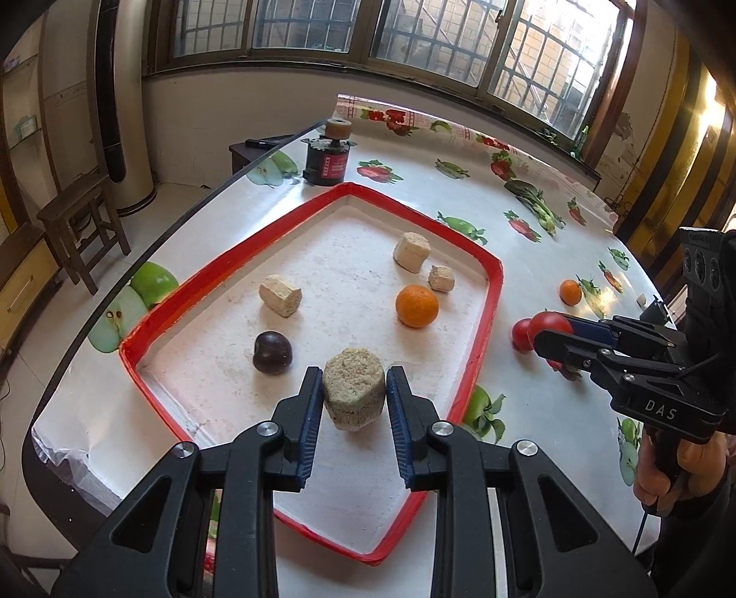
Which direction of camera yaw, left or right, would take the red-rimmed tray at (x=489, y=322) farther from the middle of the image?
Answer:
left
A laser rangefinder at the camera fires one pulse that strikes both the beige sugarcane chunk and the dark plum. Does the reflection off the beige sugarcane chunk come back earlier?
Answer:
yes
